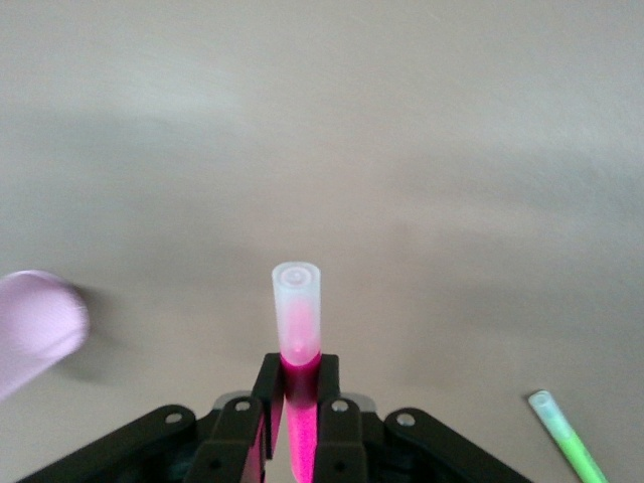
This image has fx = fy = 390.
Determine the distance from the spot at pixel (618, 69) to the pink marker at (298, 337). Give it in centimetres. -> 25.2 cm.
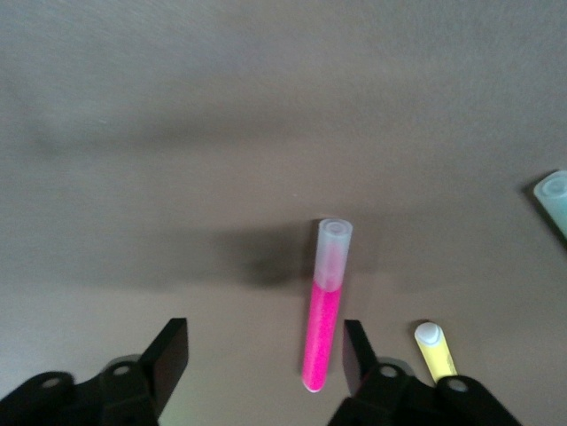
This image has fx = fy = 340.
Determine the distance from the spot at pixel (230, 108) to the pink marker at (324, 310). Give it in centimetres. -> 11.6 cm.
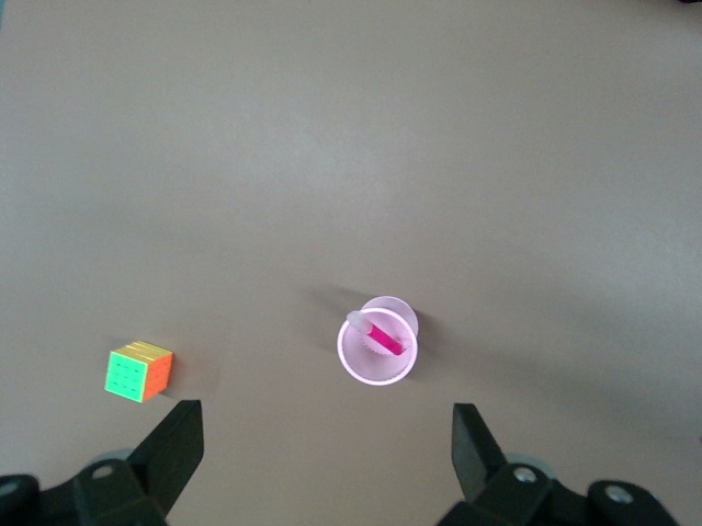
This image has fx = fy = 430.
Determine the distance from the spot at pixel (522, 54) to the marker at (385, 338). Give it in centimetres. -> 37.7 cm.
